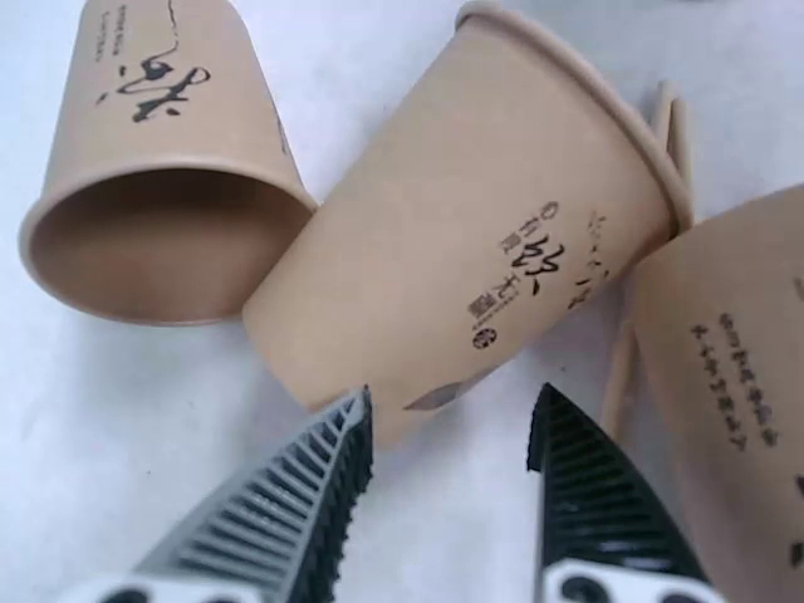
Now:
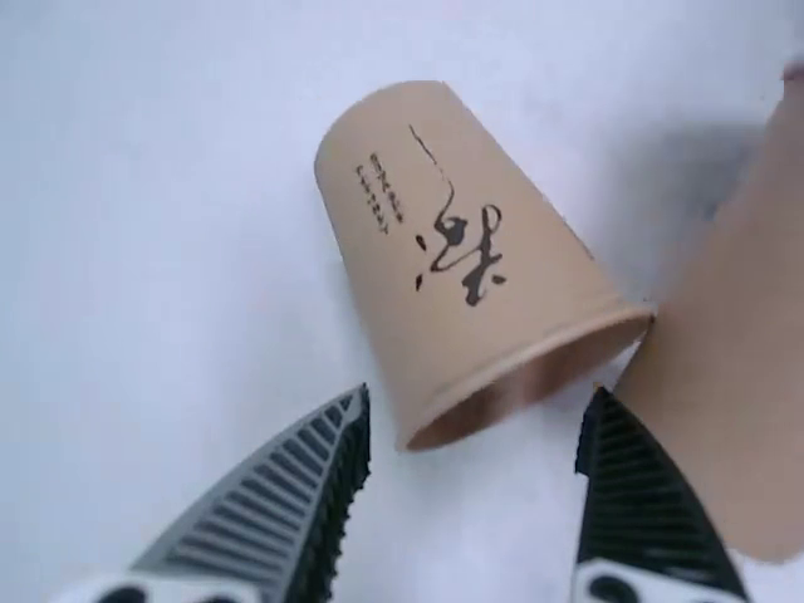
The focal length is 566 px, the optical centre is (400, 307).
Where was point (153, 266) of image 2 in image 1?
out of view
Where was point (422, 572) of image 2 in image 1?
[57, 515]
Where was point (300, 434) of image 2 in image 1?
on the gripper
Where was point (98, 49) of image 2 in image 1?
out of view
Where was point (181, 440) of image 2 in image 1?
out of view
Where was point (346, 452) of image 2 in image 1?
on the gripper
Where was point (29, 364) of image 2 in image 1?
out of view
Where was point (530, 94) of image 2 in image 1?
[330, 91]
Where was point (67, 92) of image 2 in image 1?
out of view
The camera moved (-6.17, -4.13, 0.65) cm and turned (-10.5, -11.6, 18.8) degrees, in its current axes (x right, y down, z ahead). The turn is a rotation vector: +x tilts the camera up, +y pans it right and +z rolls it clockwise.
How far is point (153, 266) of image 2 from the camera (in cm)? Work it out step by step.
Same point in image 1: out of view, so can't triangulate
Estimated depth ≈ 29.8 cm
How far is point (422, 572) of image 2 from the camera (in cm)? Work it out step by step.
Same point in image 1: (57, 515)
Lens distortion: small
Without the rotation = (57, 515) rotated by (10.5, 11.6, -18.8) degrees = (267, 461)
Disparity in x = 267 - 422 = -155 px
Pixels from centre = 267 - 400 = -133 px
Depth = (focal length · move right - pixels from centre · move ahead) / disparity = (566 · (-6.17) - (-133) · 0.65) / (-155) = (-3492.22 - (-86.45)) / (-155) = -3405.77 / (-155) = 22.0 cm
